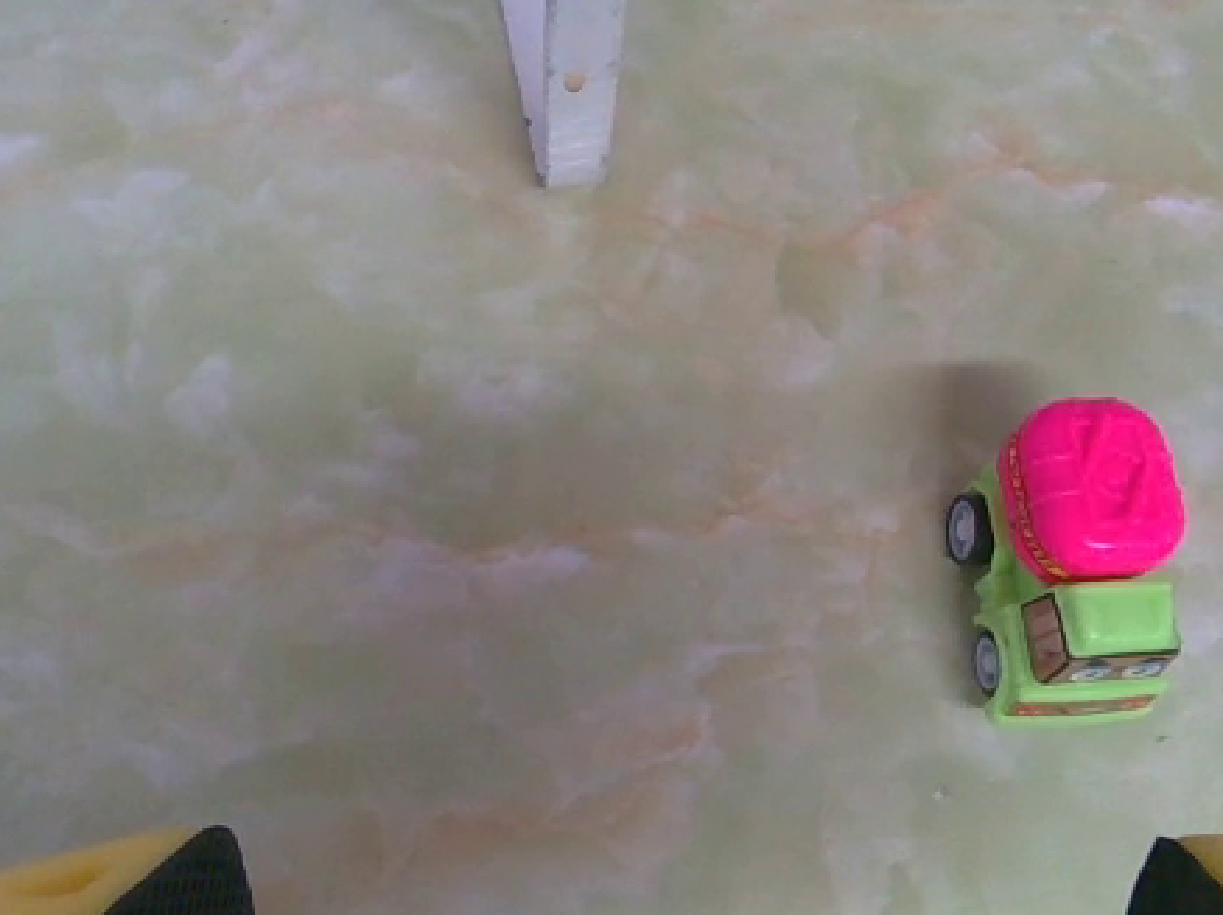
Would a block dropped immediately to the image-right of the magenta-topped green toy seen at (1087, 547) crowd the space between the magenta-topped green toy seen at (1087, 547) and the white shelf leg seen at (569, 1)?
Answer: no
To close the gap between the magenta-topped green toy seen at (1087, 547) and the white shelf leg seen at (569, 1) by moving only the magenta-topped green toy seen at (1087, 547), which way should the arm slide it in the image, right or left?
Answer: left
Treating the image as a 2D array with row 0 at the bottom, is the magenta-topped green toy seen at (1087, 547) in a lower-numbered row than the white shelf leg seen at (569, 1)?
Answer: yes
